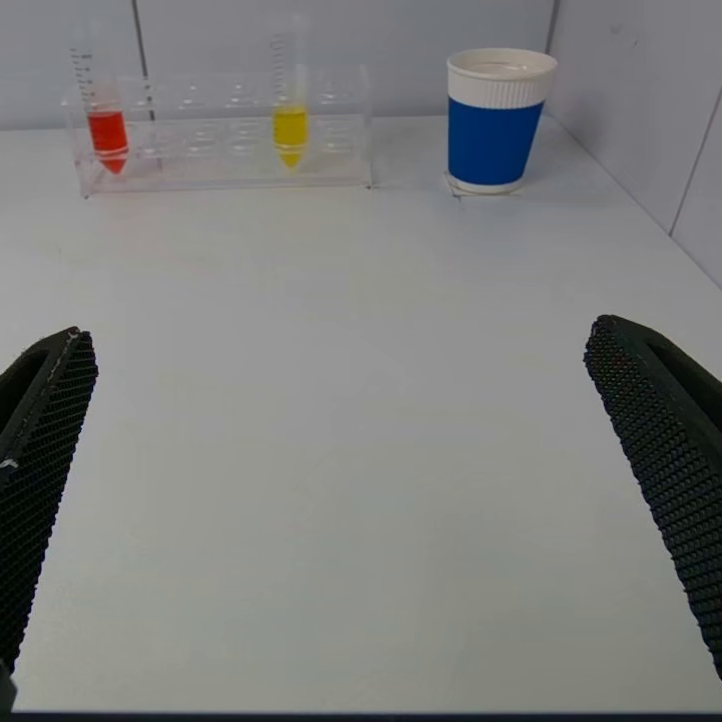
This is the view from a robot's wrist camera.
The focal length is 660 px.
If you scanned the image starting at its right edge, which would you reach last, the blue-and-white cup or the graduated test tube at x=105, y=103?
the graduated test tube
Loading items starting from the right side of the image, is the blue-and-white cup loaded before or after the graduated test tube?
before
